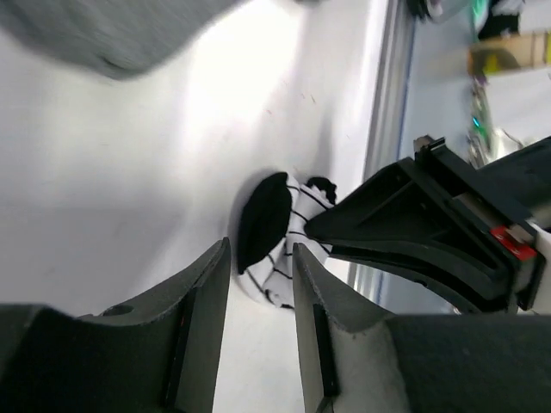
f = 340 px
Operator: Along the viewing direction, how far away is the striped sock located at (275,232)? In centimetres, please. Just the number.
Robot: 21.0
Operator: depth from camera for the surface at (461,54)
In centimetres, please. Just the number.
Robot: 68.7
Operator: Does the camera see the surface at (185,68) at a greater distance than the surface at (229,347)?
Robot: No
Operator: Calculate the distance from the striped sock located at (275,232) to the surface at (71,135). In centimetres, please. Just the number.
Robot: 12.1
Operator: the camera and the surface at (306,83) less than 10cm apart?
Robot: No
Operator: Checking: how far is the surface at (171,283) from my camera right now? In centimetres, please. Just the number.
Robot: 9.4
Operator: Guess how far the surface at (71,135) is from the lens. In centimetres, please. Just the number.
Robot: 13.0
